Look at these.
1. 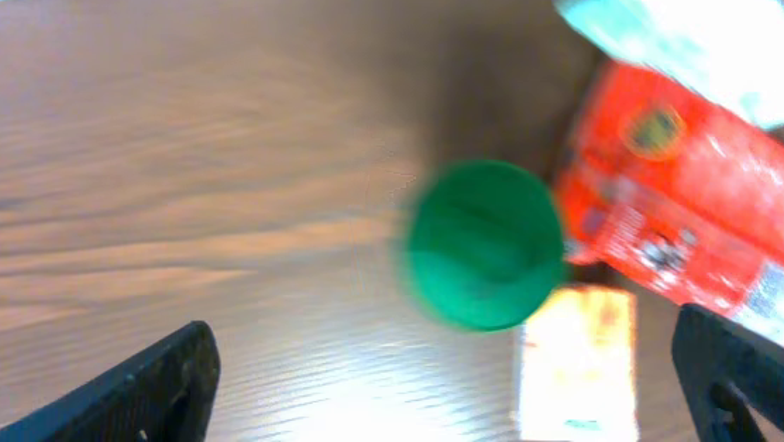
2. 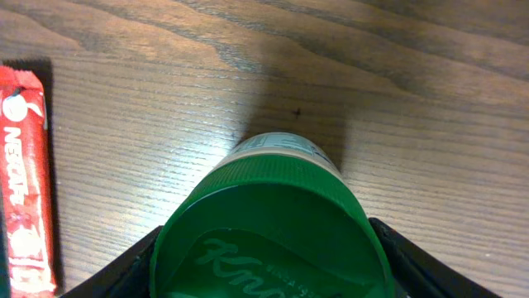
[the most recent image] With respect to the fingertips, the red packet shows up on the left side of the frame.
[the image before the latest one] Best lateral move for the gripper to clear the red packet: left.
